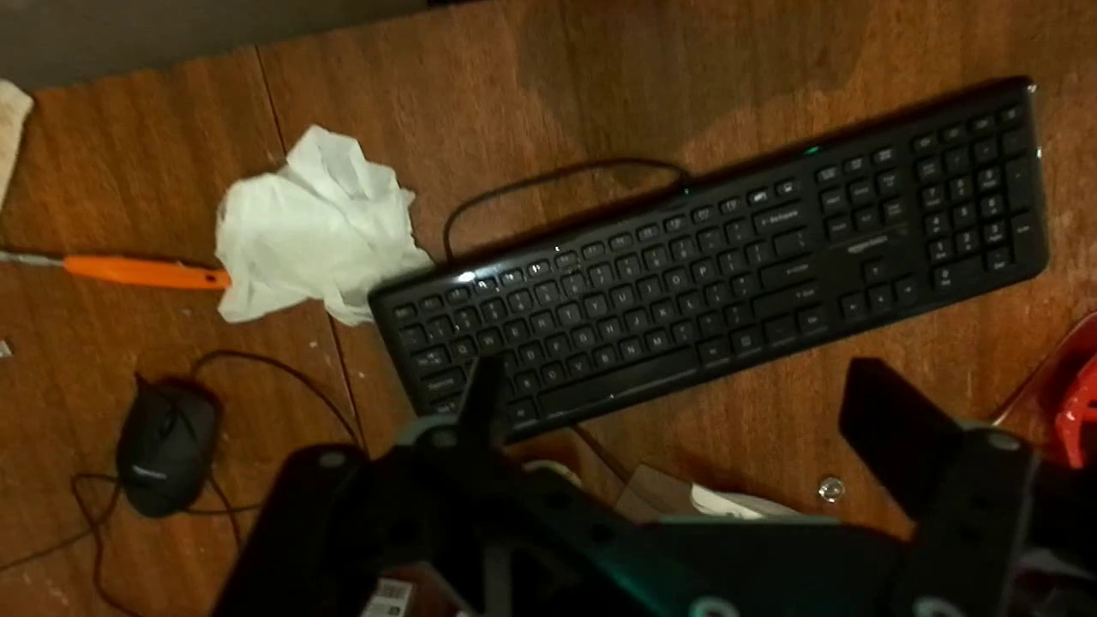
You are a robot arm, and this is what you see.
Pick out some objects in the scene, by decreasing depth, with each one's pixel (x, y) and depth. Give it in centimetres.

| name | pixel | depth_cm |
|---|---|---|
| small silver screw | [830, 489] | 48.0 |
| black computer mouse | [164, 452] | 44.0 |
| orange screwdriver | [116, 270] | 42.3 |
| white crumpled tissue | [332, 224] | 41.9 |
| black keyboard | [941, 204] | 41.9 |
| beige cloth | [15, 105] | 40.5 |

